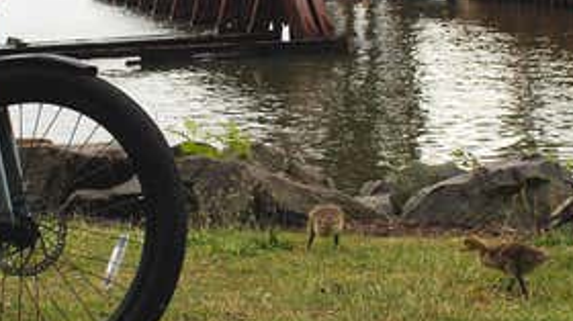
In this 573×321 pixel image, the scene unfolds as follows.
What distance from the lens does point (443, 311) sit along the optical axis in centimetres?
596

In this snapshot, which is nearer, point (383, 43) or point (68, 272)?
point (68, 272)

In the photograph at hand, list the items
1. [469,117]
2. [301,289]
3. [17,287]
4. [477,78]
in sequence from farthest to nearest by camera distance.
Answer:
[477,78] → [469,117] → [301,289] → [17,287]

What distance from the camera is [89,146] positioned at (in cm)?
928

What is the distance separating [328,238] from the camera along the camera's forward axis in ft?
27.5

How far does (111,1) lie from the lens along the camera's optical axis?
59274mm

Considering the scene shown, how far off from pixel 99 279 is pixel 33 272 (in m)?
0.97

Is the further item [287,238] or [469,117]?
[469,117]

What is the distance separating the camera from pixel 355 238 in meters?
8.59

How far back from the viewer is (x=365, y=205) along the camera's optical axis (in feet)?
33.2

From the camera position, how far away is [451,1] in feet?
162

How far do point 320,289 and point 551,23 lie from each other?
30276 millimetres

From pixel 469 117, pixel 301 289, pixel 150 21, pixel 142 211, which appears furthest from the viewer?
pixel 150 21

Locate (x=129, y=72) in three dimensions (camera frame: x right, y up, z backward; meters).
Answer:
(-2.84, 1.59, -24.09)

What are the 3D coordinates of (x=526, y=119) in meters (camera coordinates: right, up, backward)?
(3.10, 0.53, -17.32)

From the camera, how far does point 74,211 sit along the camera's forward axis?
7079 millimetres

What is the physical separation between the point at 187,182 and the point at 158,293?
5.19 m

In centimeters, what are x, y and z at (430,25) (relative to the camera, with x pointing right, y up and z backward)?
(395, 370, -3662)

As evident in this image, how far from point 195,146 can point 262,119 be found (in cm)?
600

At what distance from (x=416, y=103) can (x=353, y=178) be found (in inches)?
245

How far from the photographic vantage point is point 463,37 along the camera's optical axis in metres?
32.0

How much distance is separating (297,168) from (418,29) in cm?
2356

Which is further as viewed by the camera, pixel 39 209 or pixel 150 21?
pixel 150 21
